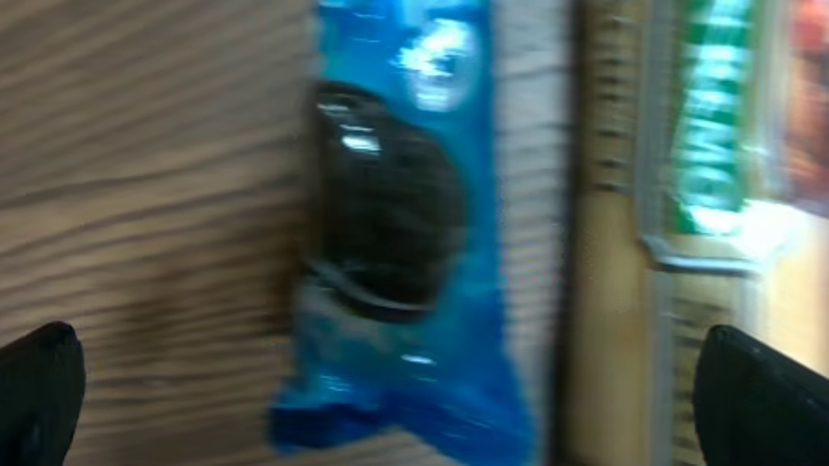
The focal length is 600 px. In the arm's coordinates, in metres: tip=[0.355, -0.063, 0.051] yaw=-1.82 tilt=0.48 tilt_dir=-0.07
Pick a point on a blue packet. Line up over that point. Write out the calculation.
Blue packet: pixel (404, 366)
Where the gripper would land: (384, 323)
Error right in the image ≈ 0.003 m
Error up in the image ≈ -0.009 m
Image right, in the arm's axes = (cos(yaw), sin(yaw)) = (cos(-1.82), sin(-1.82)) = (-0.247, -0.969)
Image up, in the arm's axes = (-sin(yaw), cos(yaw)) = (0.969, -0.247)
Move = error right · image right + error up · image up = 0.003 · (-0.247, -0.969) + (-0.009) · (0.969, -0.247) = (-0.009, -0.001) m
Goal = tip + move = (0.355, -0.063) + (-0.009, -0.001) = (0.346, -0.064) m
Distance to move = √((-0.009)² + (-0.001)²) = 0.009 m
Lined up before moving (within 0.02 m)? 0.009 < 0.02, so yes
